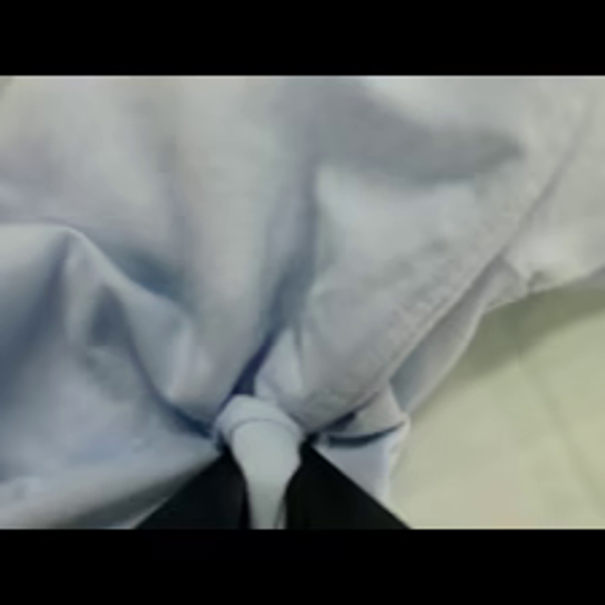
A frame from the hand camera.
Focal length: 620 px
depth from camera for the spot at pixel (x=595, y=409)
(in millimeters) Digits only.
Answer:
181
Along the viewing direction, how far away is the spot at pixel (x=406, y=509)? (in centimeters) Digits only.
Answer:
19.2
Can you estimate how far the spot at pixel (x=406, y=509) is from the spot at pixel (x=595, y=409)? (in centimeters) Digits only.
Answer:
6.3
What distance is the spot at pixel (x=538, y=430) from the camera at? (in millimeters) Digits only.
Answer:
185
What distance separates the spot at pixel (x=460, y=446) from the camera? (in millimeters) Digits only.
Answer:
188
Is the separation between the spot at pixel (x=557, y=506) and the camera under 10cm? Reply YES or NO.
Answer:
NO
